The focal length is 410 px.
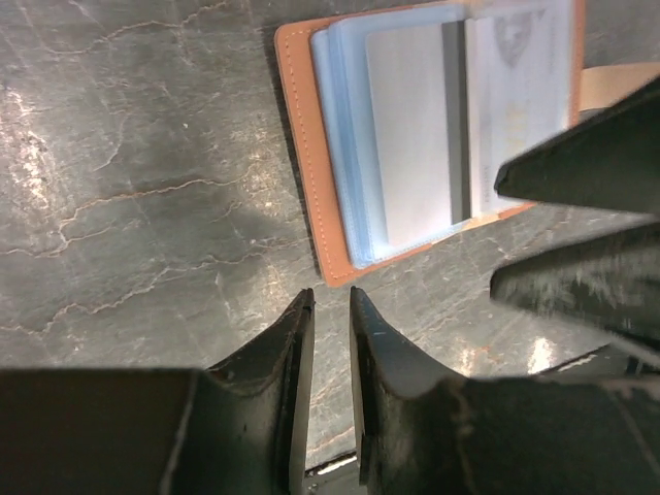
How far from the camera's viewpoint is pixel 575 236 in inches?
10.15

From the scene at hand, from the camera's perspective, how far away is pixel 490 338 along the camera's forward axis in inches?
9.89

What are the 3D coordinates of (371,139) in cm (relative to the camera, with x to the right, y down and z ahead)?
(1.4, -4.3, 15.9)

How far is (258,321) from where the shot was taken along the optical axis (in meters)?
0.174

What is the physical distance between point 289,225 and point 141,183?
0.187 feet

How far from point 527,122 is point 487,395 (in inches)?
7.71

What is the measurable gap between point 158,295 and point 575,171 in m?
0.157

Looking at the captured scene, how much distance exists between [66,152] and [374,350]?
113mm

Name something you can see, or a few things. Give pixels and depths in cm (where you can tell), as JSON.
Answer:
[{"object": "cards", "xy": [413, 133], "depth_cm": 16.6}, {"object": "table", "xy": [124, 156], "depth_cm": 13.3}, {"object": "clear sleeves", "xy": [344, 145]}]

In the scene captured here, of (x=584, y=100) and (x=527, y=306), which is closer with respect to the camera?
(x=527, y=306)

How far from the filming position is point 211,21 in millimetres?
131

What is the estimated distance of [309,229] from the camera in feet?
0.563

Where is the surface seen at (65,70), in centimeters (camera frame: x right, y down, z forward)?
(-8.1, -5.3, 11.9)

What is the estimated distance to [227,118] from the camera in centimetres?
14.3

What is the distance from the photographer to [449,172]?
181 millimetres

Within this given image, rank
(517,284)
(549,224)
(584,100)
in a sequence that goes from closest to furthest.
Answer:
1. (517,284)
2. (584,100)
3. (549,224)

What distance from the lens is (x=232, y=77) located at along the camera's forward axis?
140 millimetres

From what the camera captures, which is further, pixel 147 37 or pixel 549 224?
pixel 549 224
